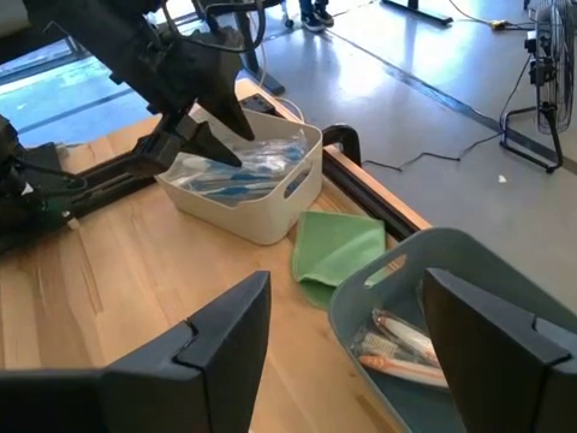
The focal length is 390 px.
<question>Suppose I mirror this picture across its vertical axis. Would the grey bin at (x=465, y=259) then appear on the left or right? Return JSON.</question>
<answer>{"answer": "left"}</answer>
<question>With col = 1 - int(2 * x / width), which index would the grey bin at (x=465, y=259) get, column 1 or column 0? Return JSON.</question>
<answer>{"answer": "column 0"}</answer>
